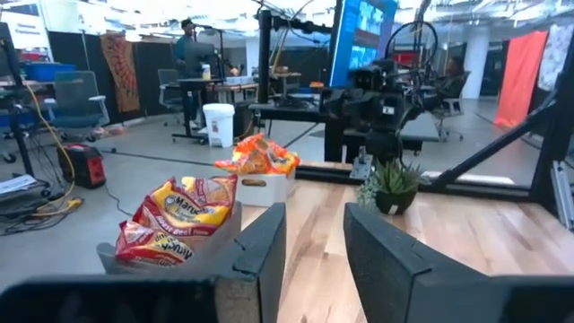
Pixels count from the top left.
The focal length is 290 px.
the white bin located at (218,111) how wide Answer: 1.2 ft
What is the direct line distance between the white bin located at (218,111) and the grey bin located at (228,231)? Answer: 12.2 ft
Along whichever side is longest, how long is the white bin located at (218,111)? Answer: 1.9 ft
hey which is further back, the white bin located at (218,111) or the grey bin located at (228,231) Answer: the white bin
